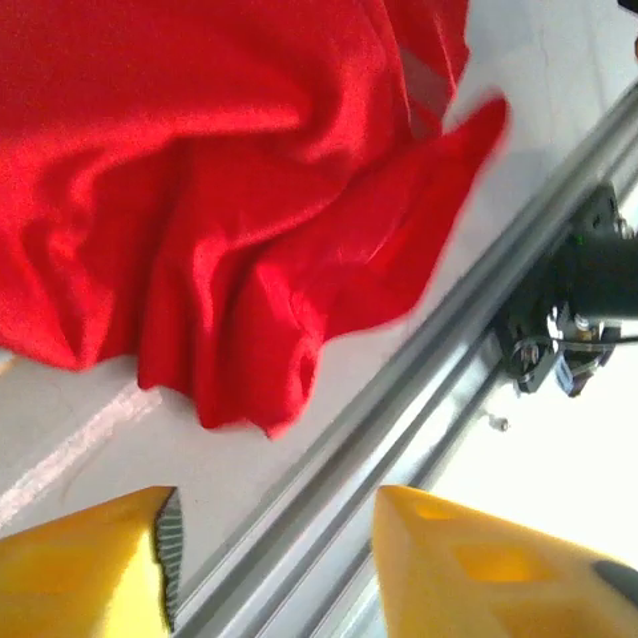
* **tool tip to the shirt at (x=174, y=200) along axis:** 117mm
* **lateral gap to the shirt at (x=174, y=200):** left 36mm
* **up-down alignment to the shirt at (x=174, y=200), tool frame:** up 29mm
